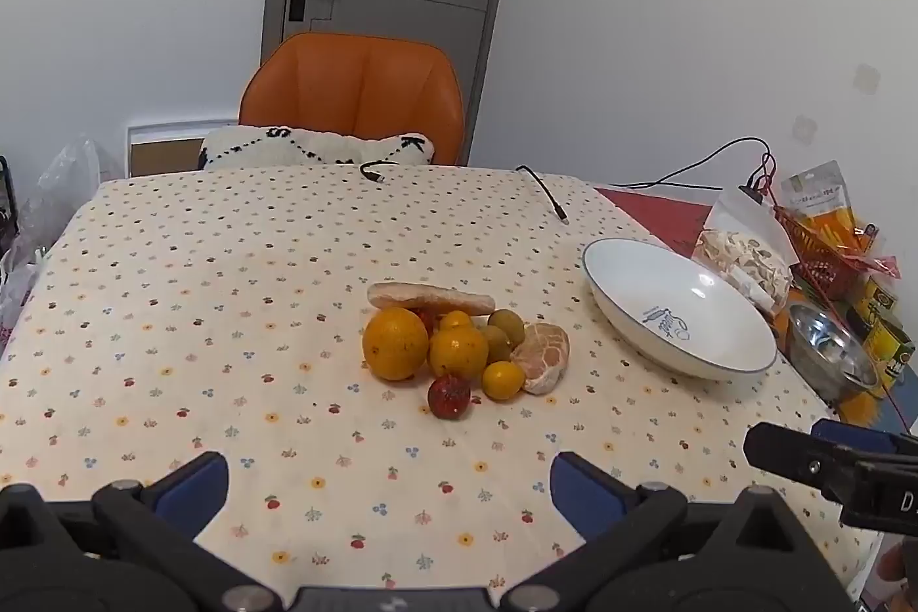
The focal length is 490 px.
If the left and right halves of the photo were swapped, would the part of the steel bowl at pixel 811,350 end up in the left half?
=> Yes
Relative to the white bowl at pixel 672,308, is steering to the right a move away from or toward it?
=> Toward
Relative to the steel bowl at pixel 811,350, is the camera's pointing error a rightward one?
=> No
